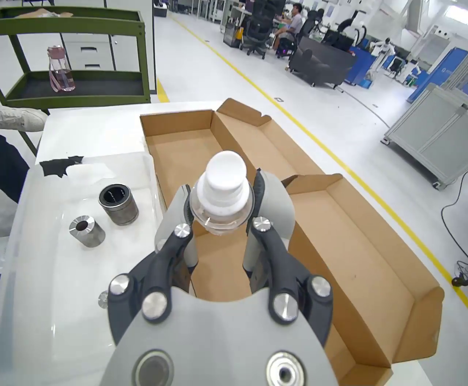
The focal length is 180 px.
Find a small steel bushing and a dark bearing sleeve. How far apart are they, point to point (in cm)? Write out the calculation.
Small steel bushing: pixel (87, 230), depth ≈ 27.1 cm
Dark bearing sleeve: pixel (119, 203), depth ≈ 28.8 cm
Gap in the image plane ≈ 5.9 cm
Depth gap = 28.8 − 27.1 = 1.7 cm
Straight-line distance = √(gap in the image plane² + depth gap²) = √(5.9² + 1.7²) = 6.1 cm
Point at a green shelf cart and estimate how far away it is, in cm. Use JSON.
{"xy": [107, 28], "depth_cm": 61.7}
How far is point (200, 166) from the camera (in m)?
0.462
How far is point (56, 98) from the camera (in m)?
0.739
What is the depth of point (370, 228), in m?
0.398
